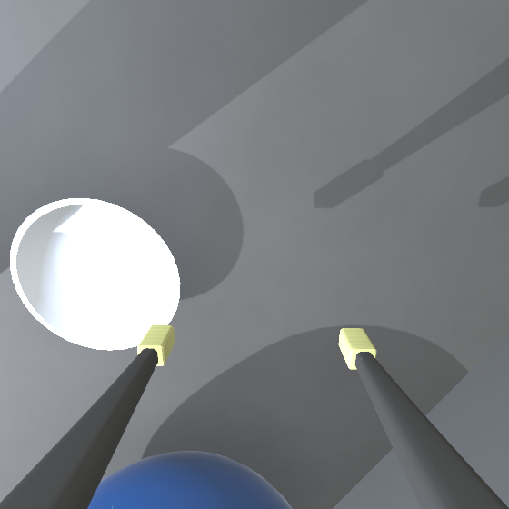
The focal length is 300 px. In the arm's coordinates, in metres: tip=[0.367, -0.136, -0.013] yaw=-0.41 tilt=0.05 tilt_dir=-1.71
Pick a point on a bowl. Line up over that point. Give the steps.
Bowl: pixel (94, 273)
Going straight down, the gripper lands at: (256, 282)
Gap right in the picture ≈ -0.089 m
Gap up in the picture ≈ 0.007 m
Picture right, in the arm's axes = (cos(yaw), sin(yaw)) = (cos(-0.41), sin(-0.41)) = (0.917, -0.399)
Picture up, in the arm's axes = (-sin(yaw), cos(yaw)) = (0.399, 0.917)
Move = gap right · picture right + gap up · picture up = -0.089 · (0.917, -0.399) + 0.007 · (0.399, 0.917) = (-0.079, 0.042) m
New position = tip + move = (0.367, -0.136) + (-0.079, 0.042) = (0.288, -0.094) m
Distance to move = √((-0.079)² + 0.042²) = 0.089 m
Lined up before the move (within 0.02 m)? 0.089 ≥ 0.02, so no
